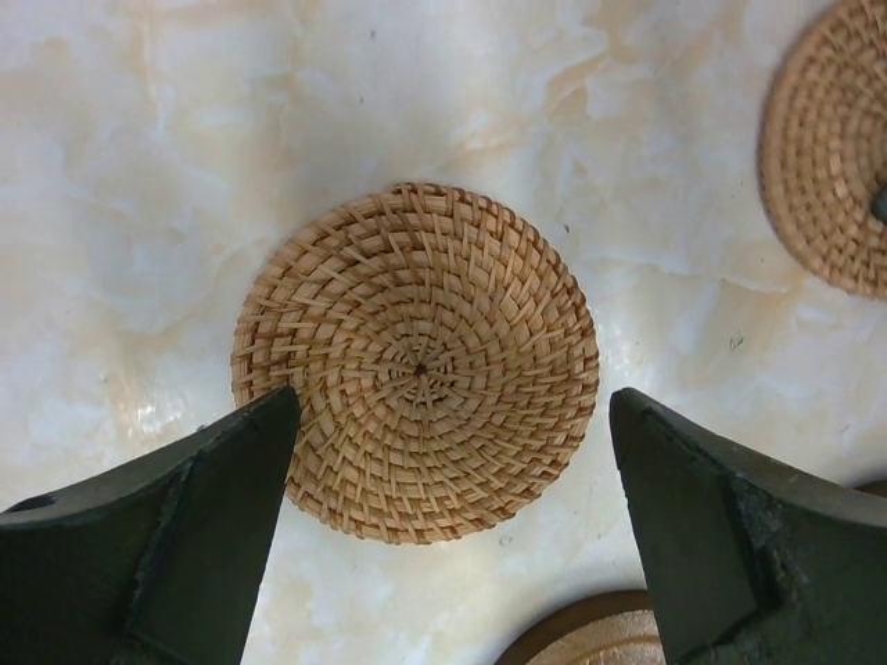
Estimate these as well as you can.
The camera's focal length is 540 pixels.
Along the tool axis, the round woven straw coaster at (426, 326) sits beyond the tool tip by 2 centimetres.
